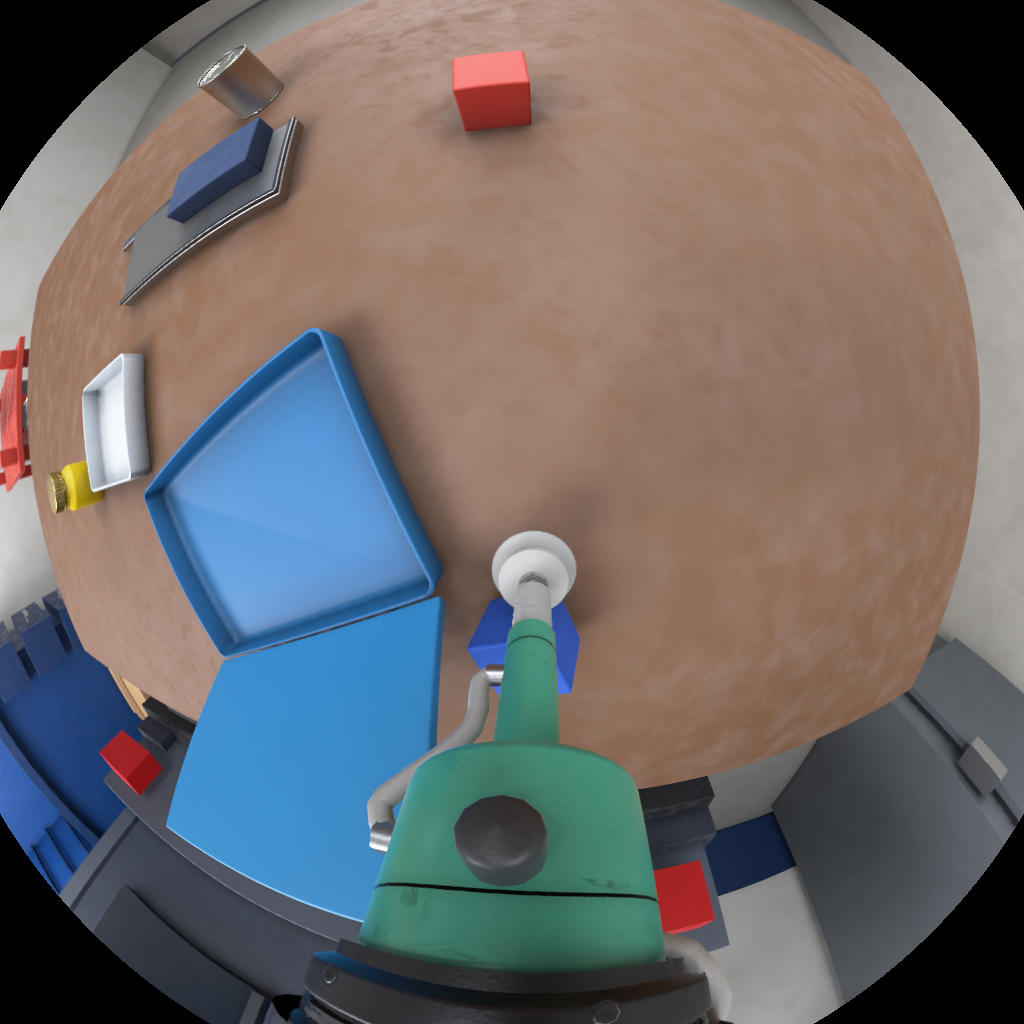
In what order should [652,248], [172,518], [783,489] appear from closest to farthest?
[652,248]
[783,489]
[172,518]

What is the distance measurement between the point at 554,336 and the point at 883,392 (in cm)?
29.1

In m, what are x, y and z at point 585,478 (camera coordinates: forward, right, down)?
(0.213, 0.045, -0.020)

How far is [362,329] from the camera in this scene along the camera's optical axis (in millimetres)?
197

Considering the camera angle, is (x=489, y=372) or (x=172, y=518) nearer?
(x=489, y=372)

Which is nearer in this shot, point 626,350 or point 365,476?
point 626,350

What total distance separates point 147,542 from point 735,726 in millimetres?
670

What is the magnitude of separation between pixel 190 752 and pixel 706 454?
45.5cm

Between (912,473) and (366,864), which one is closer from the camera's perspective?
(366,864)

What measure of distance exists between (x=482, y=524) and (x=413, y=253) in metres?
0.18

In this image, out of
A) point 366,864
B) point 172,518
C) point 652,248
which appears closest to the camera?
point 366,864

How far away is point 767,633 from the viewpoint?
235 millimetres

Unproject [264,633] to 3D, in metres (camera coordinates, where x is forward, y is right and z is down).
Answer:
(0.263, -0.228, 0.112)

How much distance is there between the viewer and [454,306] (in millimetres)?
191

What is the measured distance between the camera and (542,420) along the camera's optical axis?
20.6 centimetres

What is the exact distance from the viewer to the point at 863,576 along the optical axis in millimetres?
216

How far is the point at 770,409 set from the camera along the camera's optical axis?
0.19 meters

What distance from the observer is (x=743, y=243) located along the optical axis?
0.529ft

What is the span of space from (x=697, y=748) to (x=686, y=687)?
10.3 cm

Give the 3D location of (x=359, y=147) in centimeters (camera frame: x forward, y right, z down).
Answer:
(15.4, -11.8, -28.1)

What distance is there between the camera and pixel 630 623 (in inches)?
9.34

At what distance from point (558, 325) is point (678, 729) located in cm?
34.5

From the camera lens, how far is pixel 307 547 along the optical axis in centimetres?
23.6
